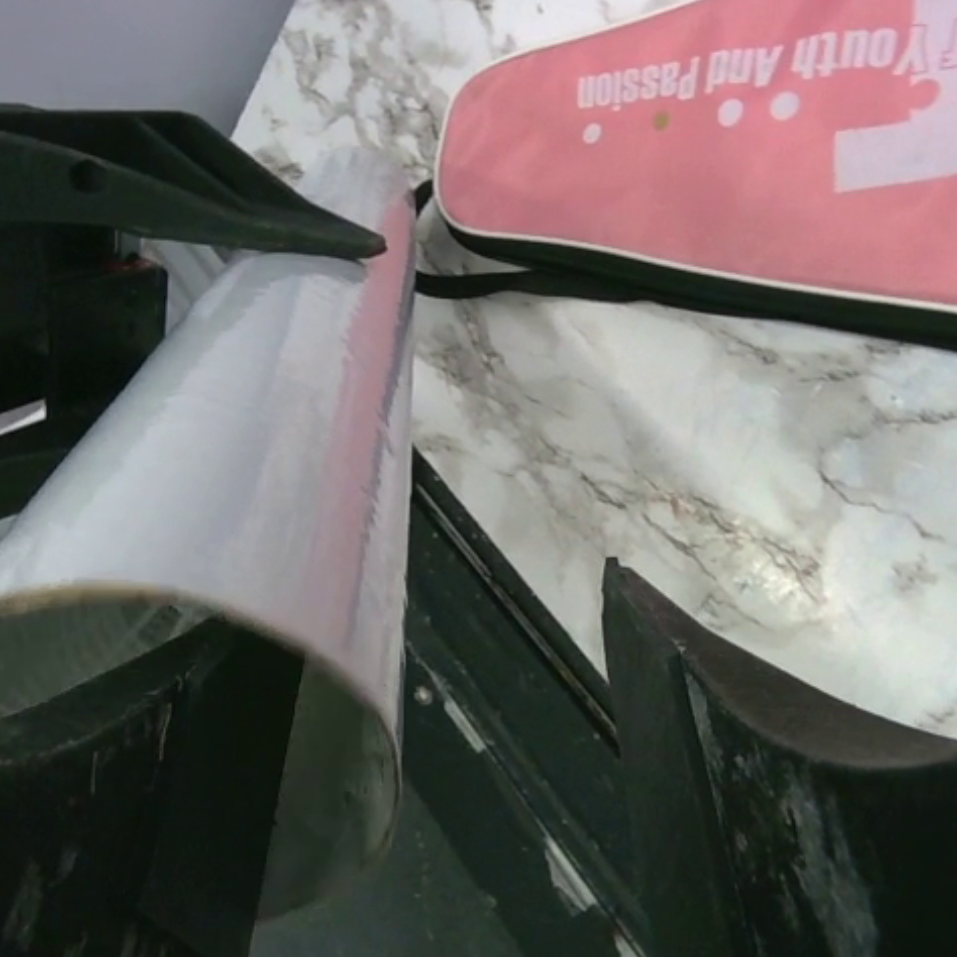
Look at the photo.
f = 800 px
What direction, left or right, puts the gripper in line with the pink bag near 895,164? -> right
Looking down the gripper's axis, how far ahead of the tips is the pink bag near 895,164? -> 21.6 cm
